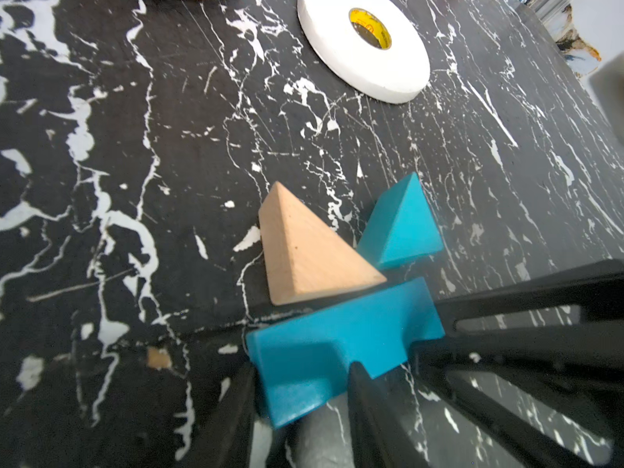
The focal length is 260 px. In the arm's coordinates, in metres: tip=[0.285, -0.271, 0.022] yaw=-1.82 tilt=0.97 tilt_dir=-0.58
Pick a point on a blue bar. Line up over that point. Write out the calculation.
Blue bar: at (346, 332)
Spot straight below the gripper: (304, 375)
Error right in the image ≈ 0.011 m
Error up in the image ≈ 0.013 m
Image right, in the arm's axes = (cos(yaw), sin(yaw)) = (cos(-1.82), sin(-1.82)) = (-0.247, -0.969)
Image up, in the arm's axes = (-sin(yaw), cos(yaw)) = (0.969, -0.247)
Move = error right · image right + error up · image up = 0.011 · (-0.247, -0.969) + 0.013 · (0.969, -0.247) = (0.010, -0.014) m
Goal = tip + move = (0.285, -0.271) + (0.010, -0.014) = (0.295, -0.285) m
Distance to move = √(0.010² + (-0.014)²) = 0.017 m
Lined up already (within 0.02 m)? 0.017 < 0.02, so yes
